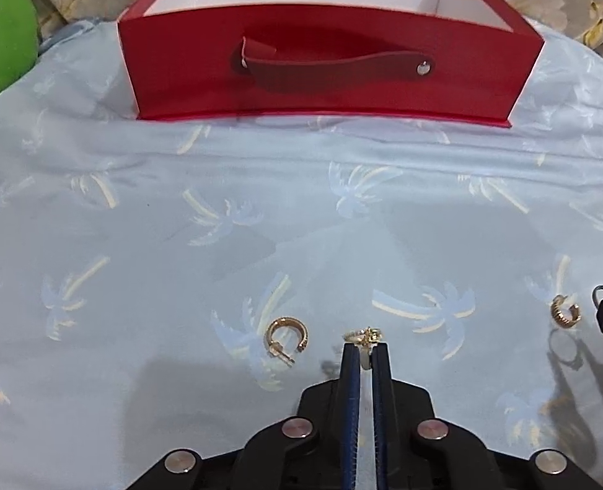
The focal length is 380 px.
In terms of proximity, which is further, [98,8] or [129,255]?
[98,8]

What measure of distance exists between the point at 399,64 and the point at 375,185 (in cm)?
10.0

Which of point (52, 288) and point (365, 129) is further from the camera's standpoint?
point (365, 129)

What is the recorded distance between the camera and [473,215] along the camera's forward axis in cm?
21.4

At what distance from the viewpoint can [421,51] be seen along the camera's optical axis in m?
0.244

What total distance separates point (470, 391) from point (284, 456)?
106mm

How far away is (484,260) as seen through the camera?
19.1 cm

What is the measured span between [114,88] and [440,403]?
0.372 meters

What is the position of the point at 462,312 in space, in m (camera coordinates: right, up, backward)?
(0.076, -0.032, -0.169)

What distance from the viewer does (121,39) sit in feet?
0.738

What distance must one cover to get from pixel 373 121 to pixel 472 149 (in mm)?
80

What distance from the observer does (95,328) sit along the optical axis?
0.161m

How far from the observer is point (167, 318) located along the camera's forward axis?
16.6 centimetres

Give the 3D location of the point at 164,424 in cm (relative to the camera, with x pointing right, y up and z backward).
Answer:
(-5.7, -6.9, -13.3)

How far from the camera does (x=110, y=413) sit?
13.4 centimetres

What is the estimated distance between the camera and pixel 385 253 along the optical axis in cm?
19.3

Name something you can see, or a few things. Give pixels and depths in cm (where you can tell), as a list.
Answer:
- small gold earring [365,334]
- sheet [178,237]: 20.0 cm

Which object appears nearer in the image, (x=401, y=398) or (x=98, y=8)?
(x=401, y=398)
